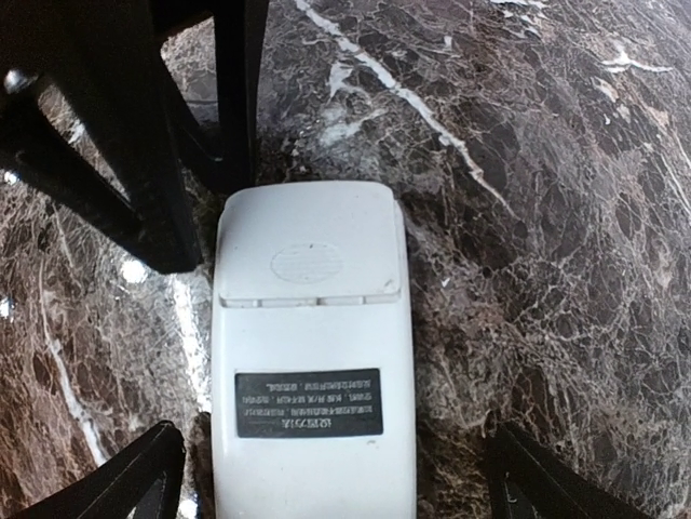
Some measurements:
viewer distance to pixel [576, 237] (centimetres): 11
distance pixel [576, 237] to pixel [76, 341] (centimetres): 19
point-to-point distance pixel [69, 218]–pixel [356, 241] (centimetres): 12
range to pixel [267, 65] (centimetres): 14
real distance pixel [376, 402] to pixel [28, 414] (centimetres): 14
